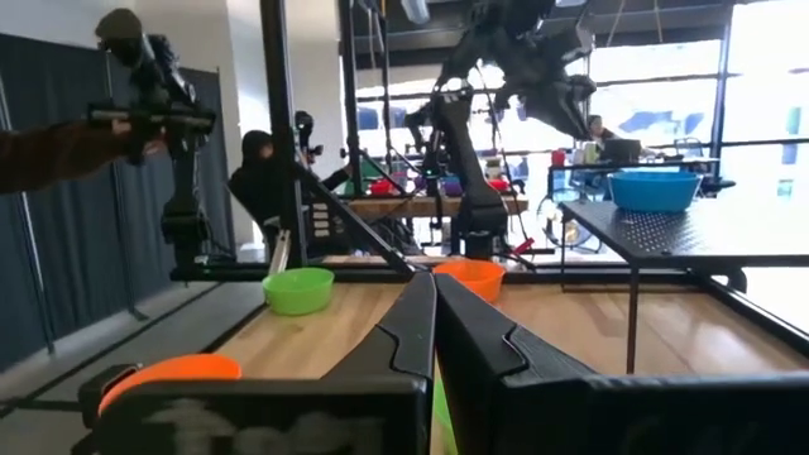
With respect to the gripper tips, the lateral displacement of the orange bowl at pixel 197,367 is 0.23 m to the left.
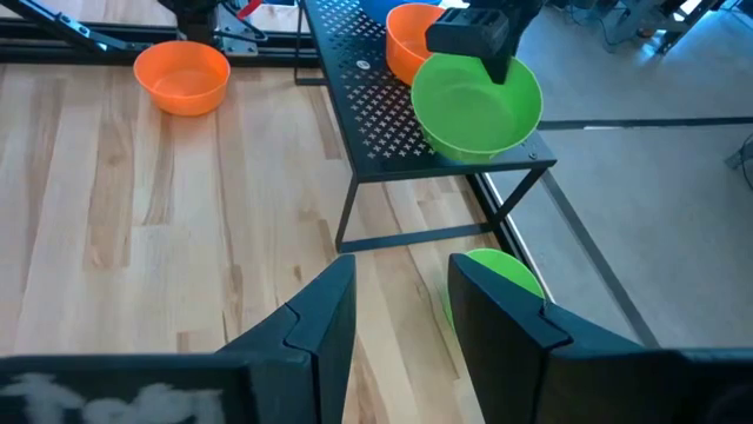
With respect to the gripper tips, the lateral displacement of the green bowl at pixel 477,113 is 0.09 m to the right.
